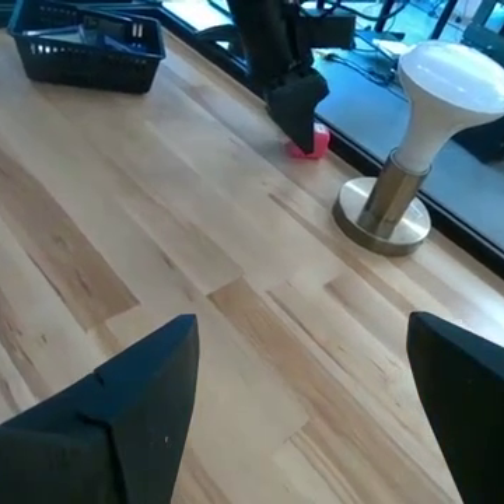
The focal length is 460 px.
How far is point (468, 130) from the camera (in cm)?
261.5
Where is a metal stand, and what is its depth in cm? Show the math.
Pixel: (380, 212)
Edge pixels: (347, 183), (429, 229)
Apparent size = sqrt((429 - 347)^2 + (229 - 183)^2) = 94 px
Real size: about 9.5 cm
Distance from the camera = focal length * real size / apparent size = 460 * 9.5 / 94 = 46.5 cm
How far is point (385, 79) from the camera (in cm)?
305.0
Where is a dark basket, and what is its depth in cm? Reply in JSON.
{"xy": [72, 63], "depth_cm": 48.8}
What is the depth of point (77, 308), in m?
0.310
